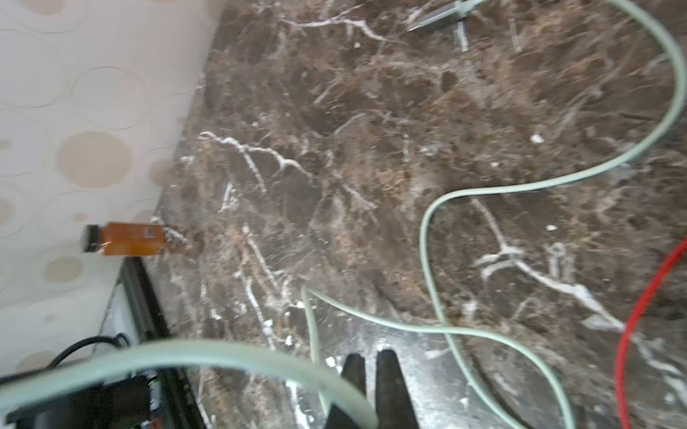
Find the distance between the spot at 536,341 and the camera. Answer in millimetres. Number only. 193
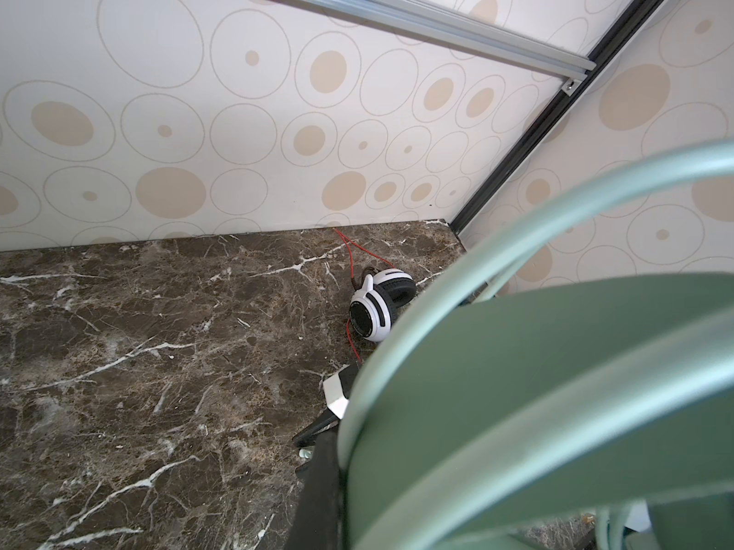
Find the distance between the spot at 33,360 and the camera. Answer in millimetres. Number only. 386
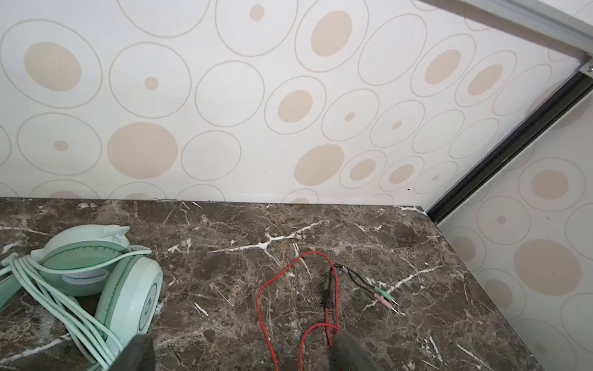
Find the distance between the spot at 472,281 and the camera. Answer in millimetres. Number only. 746
